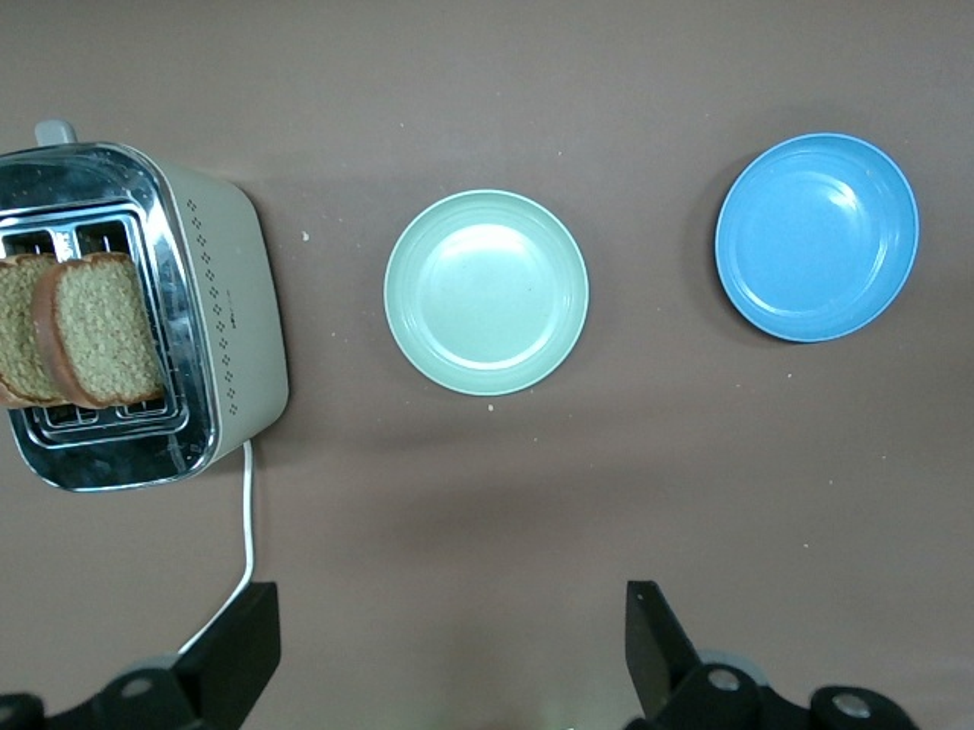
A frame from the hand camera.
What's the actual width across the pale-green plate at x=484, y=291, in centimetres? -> 19.9
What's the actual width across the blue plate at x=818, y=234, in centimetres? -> 19.9
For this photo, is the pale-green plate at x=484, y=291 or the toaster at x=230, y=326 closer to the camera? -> toaster
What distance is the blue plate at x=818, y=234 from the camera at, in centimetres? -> 57.9
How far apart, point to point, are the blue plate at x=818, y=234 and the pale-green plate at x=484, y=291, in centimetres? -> 33.5
